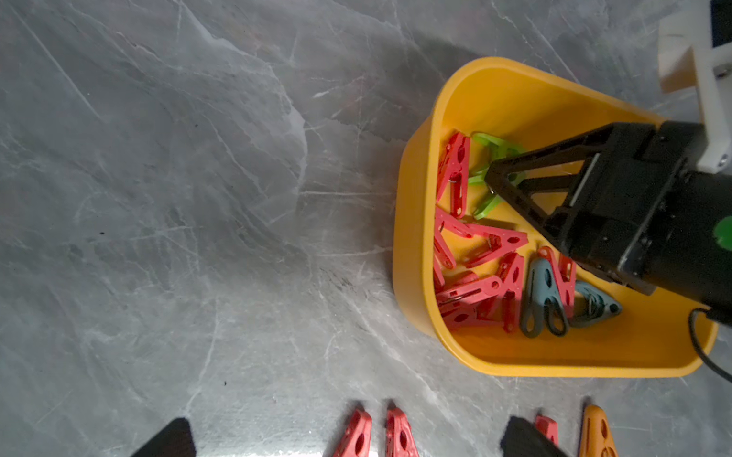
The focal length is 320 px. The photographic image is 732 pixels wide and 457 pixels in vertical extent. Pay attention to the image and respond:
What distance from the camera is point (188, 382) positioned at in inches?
6.75

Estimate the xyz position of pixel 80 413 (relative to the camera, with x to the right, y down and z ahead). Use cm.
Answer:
(-14.7, 8.9, 15.3)

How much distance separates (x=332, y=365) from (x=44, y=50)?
8.97 inches

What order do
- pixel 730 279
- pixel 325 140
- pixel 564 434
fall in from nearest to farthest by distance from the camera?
pixel 730 279 < pixel 325 140 < pixel 564 434

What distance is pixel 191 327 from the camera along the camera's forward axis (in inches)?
6.93

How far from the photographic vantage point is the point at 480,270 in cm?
24.4

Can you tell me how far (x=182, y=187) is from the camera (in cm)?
18.4

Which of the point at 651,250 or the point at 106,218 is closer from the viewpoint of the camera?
the point at 651,250

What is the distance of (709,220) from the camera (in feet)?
0.423

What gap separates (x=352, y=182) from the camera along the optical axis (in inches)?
8.68

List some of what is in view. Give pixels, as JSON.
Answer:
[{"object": "storage box", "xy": [411, 242]}]

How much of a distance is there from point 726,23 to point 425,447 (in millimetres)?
260

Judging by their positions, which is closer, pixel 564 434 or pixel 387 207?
pixel 387 207

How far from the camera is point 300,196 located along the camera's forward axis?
0.207 meters

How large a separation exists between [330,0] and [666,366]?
0.322 meters

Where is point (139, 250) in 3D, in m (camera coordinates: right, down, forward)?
(-0.125, 0.012, 0.172)

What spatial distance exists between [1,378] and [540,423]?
0.339 metres

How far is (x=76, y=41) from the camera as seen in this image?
0.176m
